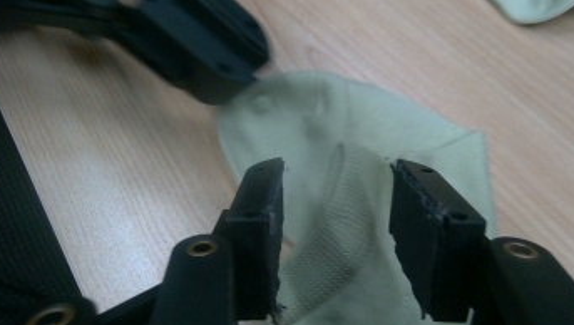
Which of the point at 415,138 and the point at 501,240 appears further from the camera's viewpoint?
the point at 415,138

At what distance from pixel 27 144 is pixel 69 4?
0.251ft

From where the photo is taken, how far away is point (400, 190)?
92 millimetres

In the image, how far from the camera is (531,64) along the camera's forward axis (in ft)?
0.52

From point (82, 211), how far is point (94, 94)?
0.05 metres

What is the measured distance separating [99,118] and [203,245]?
112mm

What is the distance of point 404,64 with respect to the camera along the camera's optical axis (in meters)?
0.16

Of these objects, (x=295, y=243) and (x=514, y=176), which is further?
(x=514, y=176)

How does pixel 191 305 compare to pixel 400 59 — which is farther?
pixel 400 59

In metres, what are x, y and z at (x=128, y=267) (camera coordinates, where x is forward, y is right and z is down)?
(0.127, -0.055, 0.036)

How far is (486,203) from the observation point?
0.13 meters

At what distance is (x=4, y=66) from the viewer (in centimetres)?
17.0

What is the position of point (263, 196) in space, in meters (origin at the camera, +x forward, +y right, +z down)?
(0.080, -0.005, 0.008)

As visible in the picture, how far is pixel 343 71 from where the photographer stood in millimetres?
161

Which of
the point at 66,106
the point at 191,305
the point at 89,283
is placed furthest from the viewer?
the point at 66,106

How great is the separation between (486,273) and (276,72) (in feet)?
0.40

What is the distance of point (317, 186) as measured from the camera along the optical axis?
0.390 ft

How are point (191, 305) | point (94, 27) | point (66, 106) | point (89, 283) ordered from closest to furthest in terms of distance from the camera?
1. point (191, 305)
2. point (94, 27)
3. point (89, 283)
4. point (66, 106)

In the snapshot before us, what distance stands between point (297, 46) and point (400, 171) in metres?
0.10

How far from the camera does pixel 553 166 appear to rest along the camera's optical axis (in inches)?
5.33

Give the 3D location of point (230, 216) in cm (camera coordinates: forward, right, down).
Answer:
(7.3, -1.1, 1.1)

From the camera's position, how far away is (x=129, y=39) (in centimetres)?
10.6

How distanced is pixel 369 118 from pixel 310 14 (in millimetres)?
70
